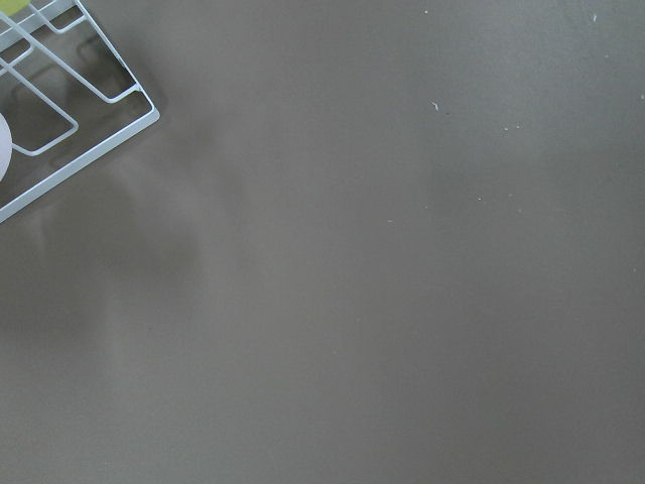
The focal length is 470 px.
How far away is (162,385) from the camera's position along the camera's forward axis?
1.153 ft

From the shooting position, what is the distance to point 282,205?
1.233ft

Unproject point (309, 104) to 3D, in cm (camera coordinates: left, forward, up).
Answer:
(1.1, 39.0, 11.7)

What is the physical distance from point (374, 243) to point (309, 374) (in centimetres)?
11.3

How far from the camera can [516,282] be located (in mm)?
367

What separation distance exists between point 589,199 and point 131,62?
39.5 cm

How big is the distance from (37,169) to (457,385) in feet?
1.219

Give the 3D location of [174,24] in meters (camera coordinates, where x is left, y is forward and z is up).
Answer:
(0.127, 0.401, 0.189)

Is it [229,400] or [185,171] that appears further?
[185,171]

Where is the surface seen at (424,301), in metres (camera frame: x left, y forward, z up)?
(-0.079, 0.364, -0.044)

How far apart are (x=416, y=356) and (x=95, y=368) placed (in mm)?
243

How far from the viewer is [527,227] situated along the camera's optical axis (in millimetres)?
375

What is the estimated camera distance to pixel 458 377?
35.5cm

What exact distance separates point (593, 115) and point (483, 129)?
3.72 inches

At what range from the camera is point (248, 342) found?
1.173ft

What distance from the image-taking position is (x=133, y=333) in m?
0.358

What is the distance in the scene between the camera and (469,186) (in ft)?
1.247

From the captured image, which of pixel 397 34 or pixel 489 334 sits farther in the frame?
pixel 397 34

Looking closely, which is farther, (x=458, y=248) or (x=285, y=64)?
(x=285, y=64)

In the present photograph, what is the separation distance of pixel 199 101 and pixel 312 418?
0.270m

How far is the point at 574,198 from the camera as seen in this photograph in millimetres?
379
